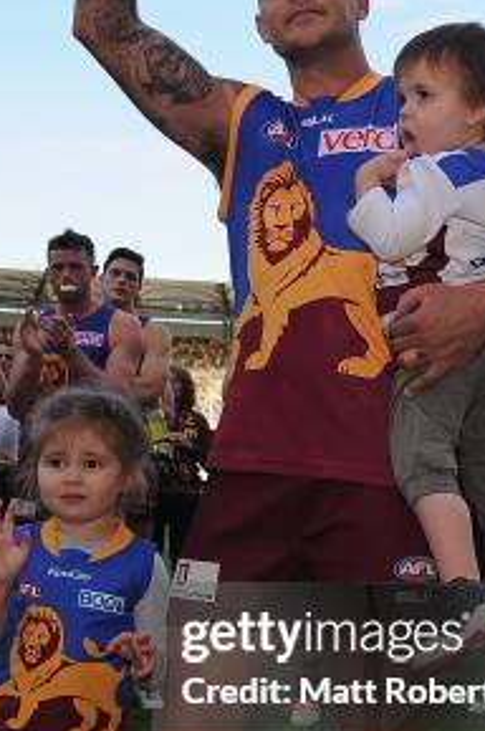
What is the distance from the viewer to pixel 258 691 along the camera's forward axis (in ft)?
9.55

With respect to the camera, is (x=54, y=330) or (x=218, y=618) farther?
(x=54, y=330)

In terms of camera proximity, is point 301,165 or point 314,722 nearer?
point 301,165

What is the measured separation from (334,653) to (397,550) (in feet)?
0.83

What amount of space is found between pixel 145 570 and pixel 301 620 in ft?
1.21

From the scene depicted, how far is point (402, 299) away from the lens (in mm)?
2687

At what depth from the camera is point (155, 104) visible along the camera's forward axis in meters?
3.05

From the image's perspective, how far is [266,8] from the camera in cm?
306

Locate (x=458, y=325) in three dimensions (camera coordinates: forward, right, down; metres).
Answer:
(2.63, 0.42, -0.08)

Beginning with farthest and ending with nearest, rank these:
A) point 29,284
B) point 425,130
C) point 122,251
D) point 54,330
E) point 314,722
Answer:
point 29,284
point 122,251
point 314,722
point 54,330
point 425,130

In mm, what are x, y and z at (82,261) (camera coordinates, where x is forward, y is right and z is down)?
(6846, -800, -517)

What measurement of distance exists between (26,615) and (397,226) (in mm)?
1153

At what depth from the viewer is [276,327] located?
9.55ft

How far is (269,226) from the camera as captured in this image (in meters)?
2.98

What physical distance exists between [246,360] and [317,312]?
0.19 metres

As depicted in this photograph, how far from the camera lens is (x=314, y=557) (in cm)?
284

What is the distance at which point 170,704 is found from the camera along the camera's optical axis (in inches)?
115

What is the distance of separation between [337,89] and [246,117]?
0.71ft

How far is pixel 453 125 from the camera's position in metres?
2.76

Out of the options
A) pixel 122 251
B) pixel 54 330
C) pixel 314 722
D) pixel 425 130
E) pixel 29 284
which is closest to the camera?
pixel 425 130

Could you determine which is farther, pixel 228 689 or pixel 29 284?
pixel 29 284

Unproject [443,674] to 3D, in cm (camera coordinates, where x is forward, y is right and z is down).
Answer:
(263, 39, 60)

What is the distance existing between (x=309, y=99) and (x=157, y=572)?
1.11 m
